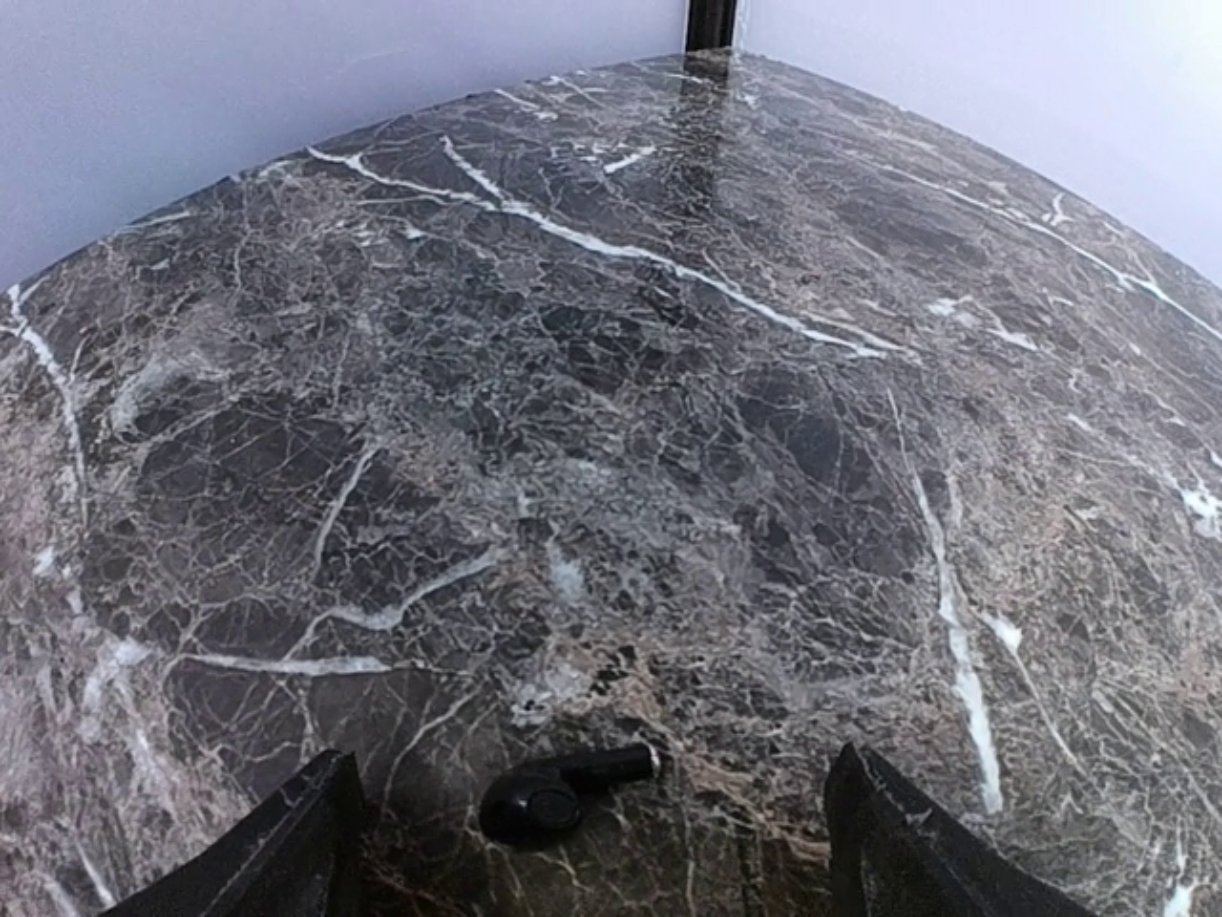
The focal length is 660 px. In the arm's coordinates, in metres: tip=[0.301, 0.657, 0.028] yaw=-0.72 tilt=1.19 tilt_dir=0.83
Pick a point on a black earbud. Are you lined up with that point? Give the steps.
Black earbud: at (531, 803)
Where the gripper would land if lowered straight down: (592, 804)
Offset right in the image ≈ -0.010 m
Offset up in the image ≈ -0.001 m
Image right, in the arm's axes = (cos(yaw), sin(yaw)) = (cos(-0.72), sin(-0.72)) = (0.752, -0.659)
Image up, in the arm's axes = (-sin(yaw), cos(yaw)) = (0.659, 0.752)
Move = offset right × image right + offset up × image up = -0.010 × (0.752, -0.659) + (-0.001) × (0.659, 0.752) = (-0.008, 0.006) m
Target = tip + move = (0.301, 0.657) + (-0.008, 0.006) = (0.293, 0.663) m
Distance to move = √((-0.008)² + 0.006²) = 0.010 m
Lined up (within 0.02 m)? 0.010 < 0.02, so yes
